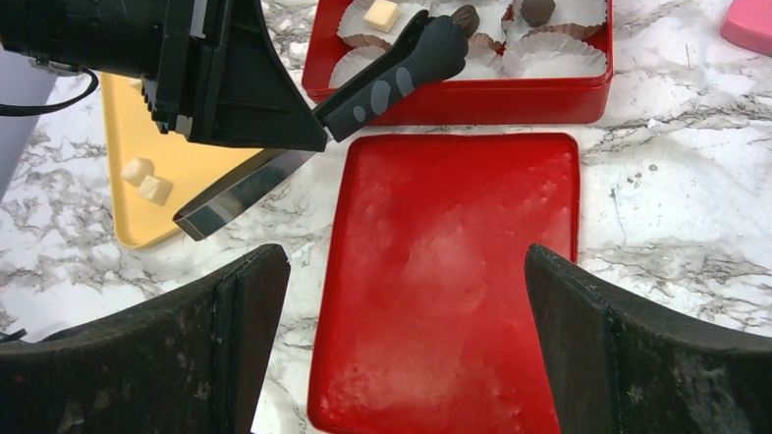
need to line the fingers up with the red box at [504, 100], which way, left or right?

right

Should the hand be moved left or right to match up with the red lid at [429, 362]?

right

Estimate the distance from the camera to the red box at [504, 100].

12.9 inches

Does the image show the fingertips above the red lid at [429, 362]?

yes

